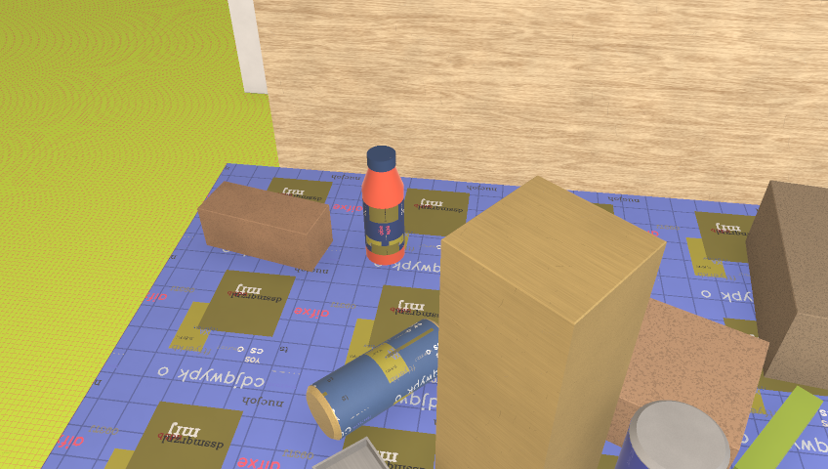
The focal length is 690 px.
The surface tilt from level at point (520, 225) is 0 deg.
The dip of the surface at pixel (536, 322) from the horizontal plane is 90 deg.
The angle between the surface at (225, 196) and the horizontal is 0 deg.
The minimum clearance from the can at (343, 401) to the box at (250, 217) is 15.6 centimetres.
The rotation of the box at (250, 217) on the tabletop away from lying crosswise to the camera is 20 deg.
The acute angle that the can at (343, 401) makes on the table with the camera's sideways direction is 38 deg.
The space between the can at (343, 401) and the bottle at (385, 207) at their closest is 12.2 centimetres.
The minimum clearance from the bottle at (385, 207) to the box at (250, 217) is 4.2 centimetres.
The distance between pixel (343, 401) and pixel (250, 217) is 26.6 centimetres.
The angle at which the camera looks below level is 40 deg.
